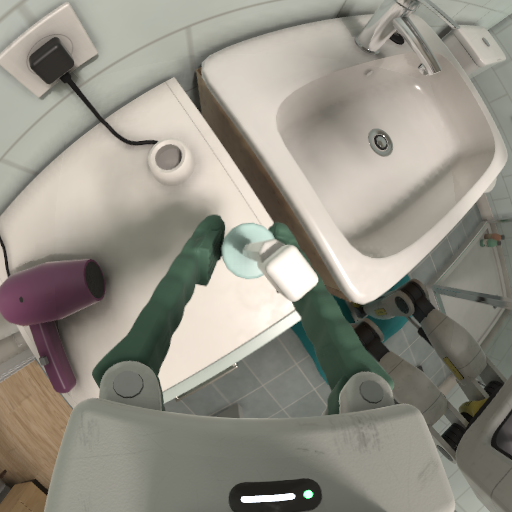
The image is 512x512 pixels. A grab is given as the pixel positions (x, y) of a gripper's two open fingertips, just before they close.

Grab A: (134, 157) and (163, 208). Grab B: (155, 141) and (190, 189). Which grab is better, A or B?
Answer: B

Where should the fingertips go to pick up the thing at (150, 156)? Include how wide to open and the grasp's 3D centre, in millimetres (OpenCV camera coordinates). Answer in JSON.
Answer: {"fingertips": [[148, 180], [198, 149]], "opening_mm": 76, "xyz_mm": [-106, -117, 304]}

